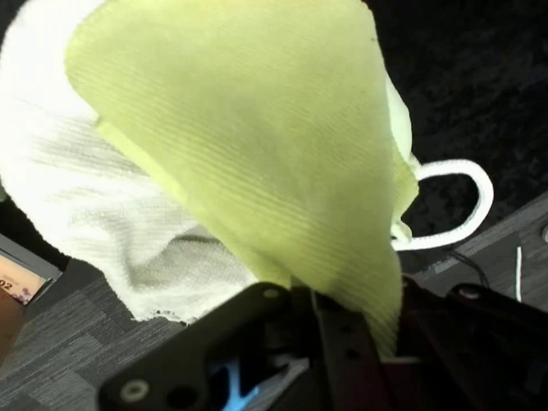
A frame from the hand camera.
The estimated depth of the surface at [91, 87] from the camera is 5 inches.
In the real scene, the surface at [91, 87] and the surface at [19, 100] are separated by 7 inches, point to point.
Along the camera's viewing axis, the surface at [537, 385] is 4 inches out.
